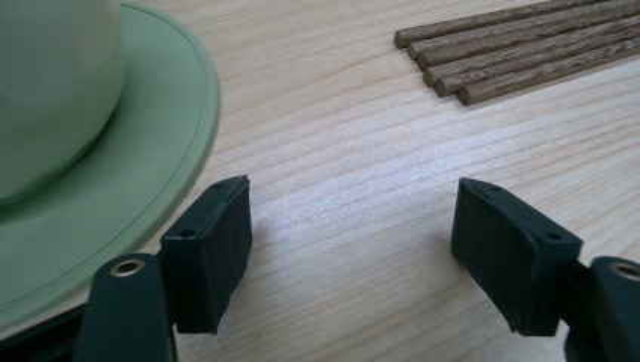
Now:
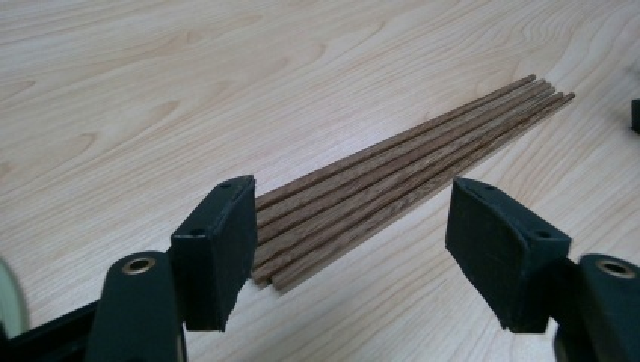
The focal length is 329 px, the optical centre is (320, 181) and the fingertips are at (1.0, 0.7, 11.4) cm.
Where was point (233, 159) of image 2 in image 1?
out of view
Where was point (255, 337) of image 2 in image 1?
[441, 139]
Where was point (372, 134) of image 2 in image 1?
out of view
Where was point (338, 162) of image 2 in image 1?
[534, 5]
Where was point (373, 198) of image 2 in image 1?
[579, 40]
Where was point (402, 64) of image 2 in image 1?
out of view
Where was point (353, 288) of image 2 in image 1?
[555, 119]
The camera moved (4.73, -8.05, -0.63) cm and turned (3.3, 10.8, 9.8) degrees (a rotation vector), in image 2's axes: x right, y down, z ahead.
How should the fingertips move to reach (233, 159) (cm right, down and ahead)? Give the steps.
Match in image 1: out of view, so can't triangulate
Estimated depth ≈ 18.8 cm
Right of the camera = (x - centre x) × depth / focal length = (233 - 320) × 18.8 / 329 = -5.0 cm
Down from the camera = (y - centre y) × depth / focal length = (159 - 181) × 18.8 / 329 = -1.3 cm
From the fingertips = (right, down, depth) - fingertips = (-5.0, -1.3, 18.8) - (1.0, 0.7, 11.4) = (-6.0, -2.0, 7.4) cm
Would closing now pinch that exact spot? no
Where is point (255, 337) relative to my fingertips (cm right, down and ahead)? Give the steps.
Match in image 1: (441, 139)
Lens distortion: small
Corrected for the turn = (441, 139) rotated by (-3.3, -10.8, -9.8) degrees = (367, 146)
Disparity in y = 146 - 337 = -191 px
Pixels from centre = 146 - 181 = -35 px
Depth = (focal length × move down - pixels from centre × move ahead) / disparity = (329 × (-8.05) - (-35) × (-0.63)) / (-191) = (-2648.45 - 22.05) / (-191) = -2670.5 / (-191) = 14.0 cm
Right of the camera = (x - centre x) × depth / focal length = (255 - 320) × 14.0 / 329 = -2.8 cm
Down from the camera = (y - centre y) × depth / focal length = (337 - 181) × 14.0 / 329 = 6.6 cm
From the fingertips = (right, down, depth) - fingertips = (-2.8, 6.6, 14.0) - (1.0, 0.7, 11.4) = (-3.8, 5.9, 2.6) cm
Would closing now pinch that exact spot? no
